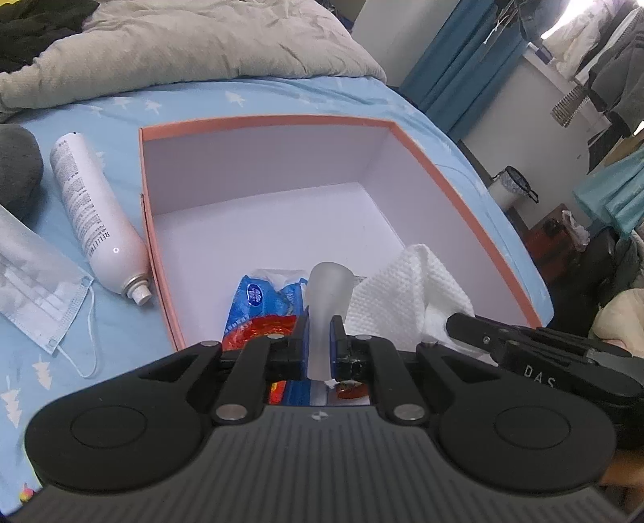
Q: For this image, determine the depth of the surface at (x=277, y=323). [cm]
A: 24.4 cm.
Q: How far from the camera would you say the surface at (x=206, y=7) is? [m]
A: 0.500 m.
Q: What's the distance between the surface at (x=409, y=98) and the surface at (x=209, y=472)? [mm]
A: 2433 mm.
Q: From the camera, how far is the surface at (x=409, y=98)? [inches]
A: 79.6 in.
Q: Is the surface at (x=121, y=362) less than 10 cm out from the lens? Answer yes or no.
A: No.
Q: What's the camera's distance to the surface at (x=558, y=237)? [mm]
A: 1128 mm.
